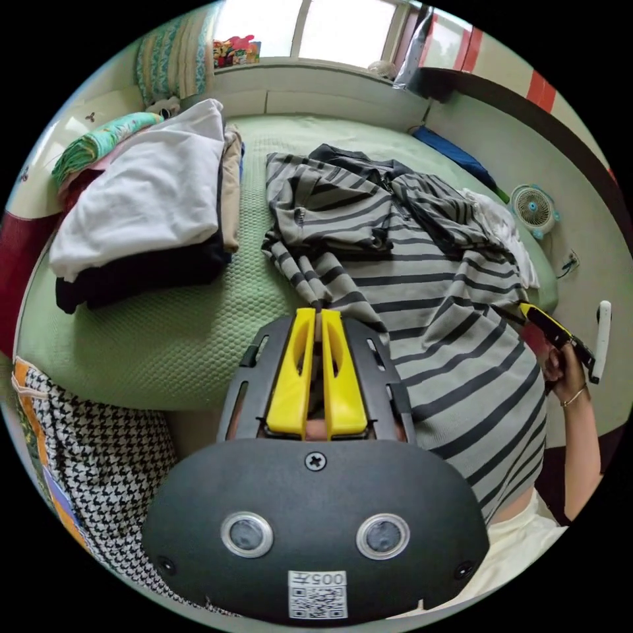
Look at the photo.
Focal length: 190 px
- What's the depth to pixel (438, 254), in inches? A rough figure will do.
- 11 inches
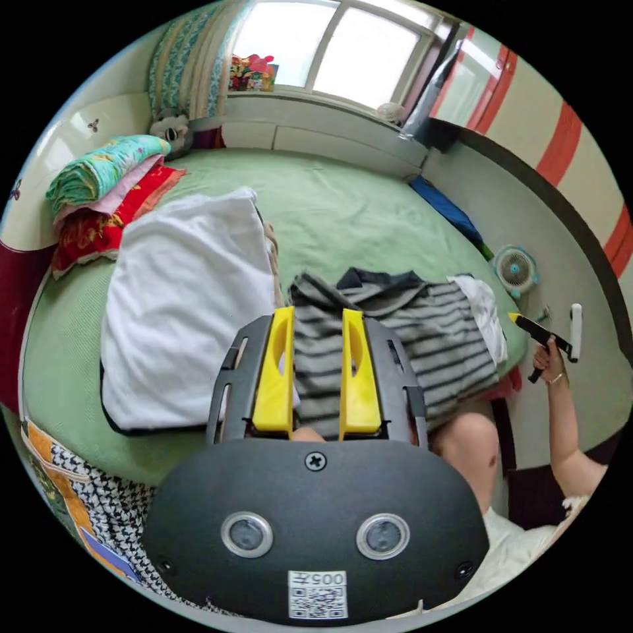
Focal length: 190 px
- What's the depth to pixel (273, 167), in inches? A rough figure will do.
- 33 inches
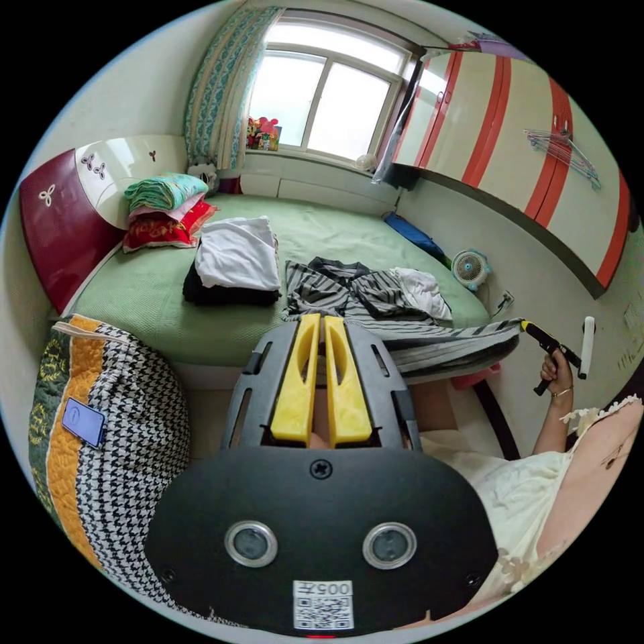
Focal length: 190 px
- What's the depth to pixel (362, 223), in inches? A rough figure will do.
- 67 inches
